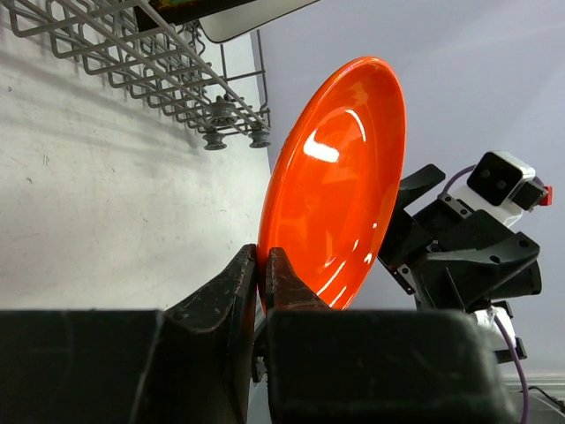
how far is it the spot at 42,222 to the spot at 301,87
Report lengths in inches. Just the number. 30.1
Tell me which of the spot at 201,259 and the spot at 42,222 sits nearer to the lens. spot at 42,222
Which is farther out, the spot at 388,119 or the spot at 301,87? spot at 301,87
